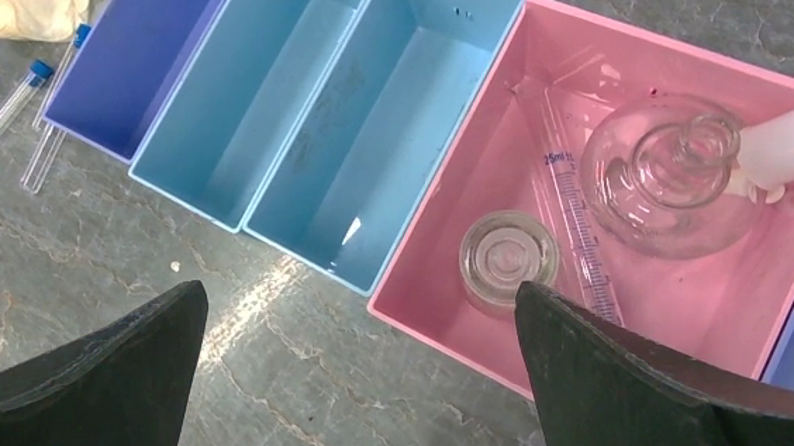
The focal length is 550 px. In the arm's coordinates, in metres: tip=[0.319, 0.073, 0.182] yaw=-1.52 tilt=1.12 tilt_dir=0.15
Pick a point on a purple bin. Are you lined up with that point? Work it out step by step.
Purple bin: pixel (158, 17)
Spot straight below the gripper: (408, 320)
Error right in the image ≈ -0.162 m
Error up in the image ≈ 0.199 m
Image right, in the arm's axes = (cos(yaw), sin(yaw)) = (cos(-1.52), sin(-1.52)) = (0.051, -0.999)
Image up, in the arm's axes = (-sin(yaw), cos(yaw)) = (0.999, 0.051)
Move = error right × image right + error up × image up = -0.162 × (0.051, -0.999) + 0.199 × (0.999, 0.051) = (0.191, 0.172) m
Goal = tip + move = (0.319, 0.073) + (0.191, 0.172) = (0.510, 0.245) m
Distance to move = √(0.191² + 0.172²) = 0.257 m
Lined up (within 0.02 m)? 0.257 ≥ 0.02, so no
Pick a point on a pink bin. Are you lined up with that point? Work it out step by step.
Pink bin: pixel (707, 291)
Spot straight below the gripper: (408, 320)
Error right in the image ≈ 0.145 m
Error up in the image ≈ 0.014 m
Image right, in the arm's axes = (cos(yaw), sin(yaw)) = (cos(-1.52), sin(-1.52)) = (0.051, -0.999)
Image up, in the arm's axes = (-sin(yaw), cos(yaw)) = (0.999, 0.051)
Move = error right × image right + error up × image up = 0.145 × (0.051, -0.999) + 0.014 × (0.999, 0.051) = (0.021, -0.144) m
Goal = tip + move = (0.319, 0.073) + (0.021, -0.144) = (0.340, -0.071) m
Distance to move = √(0.021² + (-0.144)²) = 0.146 m
Lined up (within 0.02 m)? 0.146 ≥ 0.02, so no
